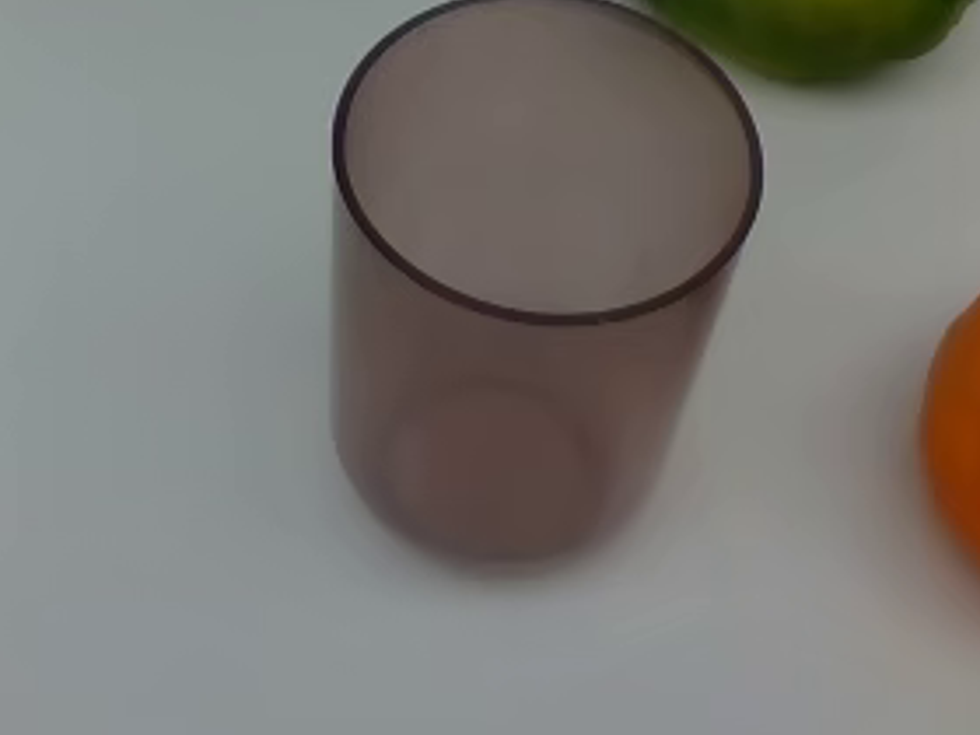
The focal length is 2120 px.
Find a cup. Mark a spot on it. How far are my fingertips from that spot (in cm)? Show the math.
Where the fingertips would meet: at (339, 717), depth: about 12.4 cm
Cup: at (547, 155), depth: about 36.0 cm
Ahead = object depth - fingertip depth = 36.0 - 12.4 = 23.6 cm
Right of the fingertips: about 4.2 cm
Down from the fingertips: about -3.8 cm
Straight-line distance = sqrt(ahead^2 + right^2 + down^2) = sqrt(23.6^2 + 4.2^2 + (-3.8)^2) = 24.3 cm
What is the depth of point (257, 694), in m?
0.374
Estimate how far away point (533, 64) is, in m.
0.353
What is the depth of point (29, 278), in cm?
42.7
